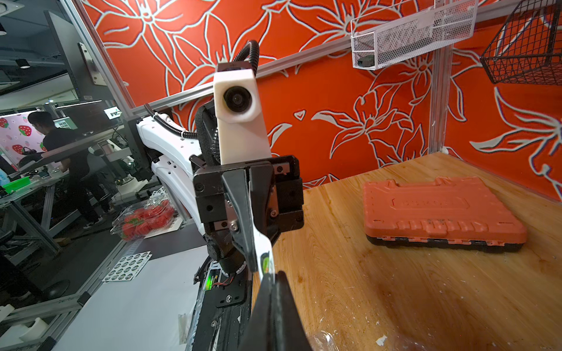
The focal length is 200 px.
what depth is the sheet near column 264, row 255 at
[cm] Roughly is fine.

Approximately 11 cm.

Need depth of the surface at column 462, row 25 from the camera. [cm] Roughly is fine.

Approximately 49 cm.

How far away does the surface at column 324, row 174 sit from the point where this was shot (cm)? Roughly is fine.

Approximately 82 cm.

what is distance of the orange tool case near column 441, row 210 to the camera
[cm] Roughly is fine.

Approximately 44 cm.

